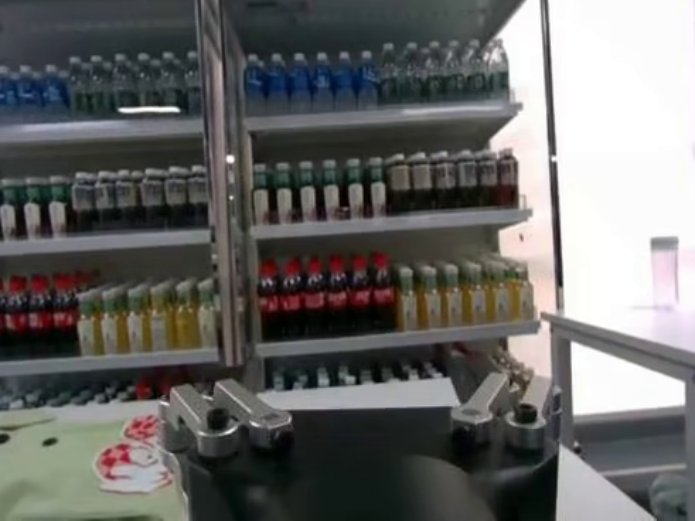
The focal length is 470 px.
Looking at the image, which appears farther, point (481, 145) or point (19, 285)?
point (481, 145)

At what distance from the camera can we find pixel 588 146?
204.1cm

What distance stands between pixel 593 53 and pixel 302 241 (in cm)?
151.5

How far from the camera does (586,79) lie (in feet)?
6.664

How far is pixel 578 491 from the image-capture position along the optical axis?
1.327ft

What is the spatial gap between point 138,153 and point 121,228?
0.335m

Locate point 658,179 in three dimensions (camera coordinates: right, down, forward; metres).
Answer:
(1.381, -0.360, 2.077)

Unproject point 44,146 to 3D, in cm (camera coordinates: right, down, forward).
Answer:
(-96.7, -36.3, 148.6)

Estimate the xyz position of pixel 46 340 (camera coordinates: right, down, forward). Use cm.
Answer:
(-90.9, 24.1, 139.8)

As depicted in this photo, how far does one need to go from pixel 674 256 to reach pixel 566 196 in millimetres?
861

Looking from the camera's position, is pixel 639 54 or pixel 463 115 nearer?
pixel 463 115

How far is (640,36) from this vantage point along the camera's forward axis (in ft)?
6.709

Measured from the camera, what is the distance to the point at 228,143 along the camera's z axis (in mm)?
1317

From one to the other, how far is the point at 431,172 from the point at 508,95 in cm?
36.9

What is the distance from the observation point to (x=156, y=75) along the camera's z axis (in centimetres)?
144.8

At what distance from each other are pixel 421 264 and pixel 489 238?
38.5 centimetres

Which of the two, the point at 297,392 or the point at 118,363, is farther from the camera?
the point at 118,363

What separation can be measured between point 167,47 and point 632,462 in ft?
8.011

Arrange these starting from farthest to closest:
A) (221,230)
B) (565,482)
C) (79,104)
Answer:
(79,104) > (221,230) > (565,482)

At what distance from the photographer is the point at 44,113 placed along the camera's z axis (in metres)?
1.440

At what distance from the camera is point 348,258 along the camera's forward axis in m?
1.720

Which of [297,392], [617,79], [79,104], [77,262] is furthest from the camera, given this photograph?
[617,79]

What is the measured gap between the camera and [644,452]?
201.7 centimetres
